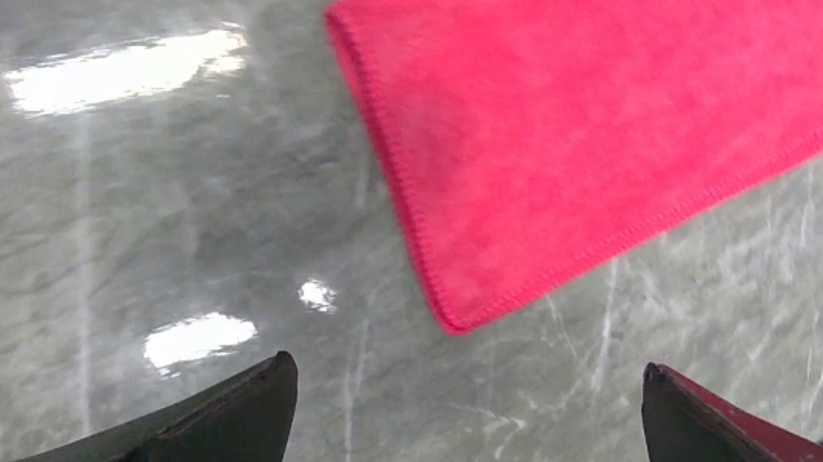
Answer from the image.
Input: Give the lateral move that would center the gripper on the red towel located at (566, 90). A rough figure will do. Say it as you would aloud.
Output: Right thirty-seven millimetres
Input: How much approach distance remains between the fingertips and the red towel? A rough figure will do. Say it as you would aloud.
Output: One hundred sixty-four millimetres
